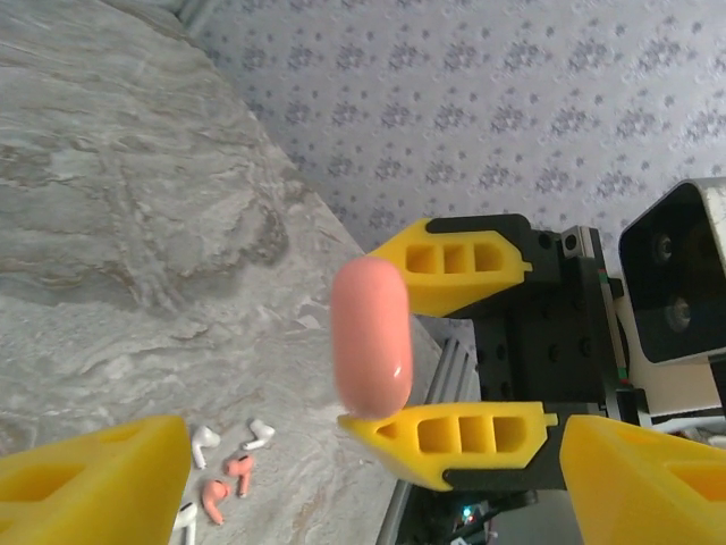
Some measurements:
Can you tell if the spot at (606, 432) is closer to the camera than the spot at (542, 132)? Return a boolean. true
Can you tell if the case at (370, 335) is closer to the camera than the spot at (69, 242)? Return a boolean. true
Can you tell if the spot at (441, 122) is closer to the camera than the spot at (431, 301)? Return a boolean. false
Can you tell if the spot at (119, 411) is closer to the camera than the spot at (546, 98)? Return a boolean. true
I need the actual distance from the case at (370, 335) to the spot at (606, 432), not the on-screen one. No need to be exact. 6 cm
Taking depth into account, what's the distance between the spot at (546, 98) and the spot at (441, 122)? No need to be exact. 15 cm
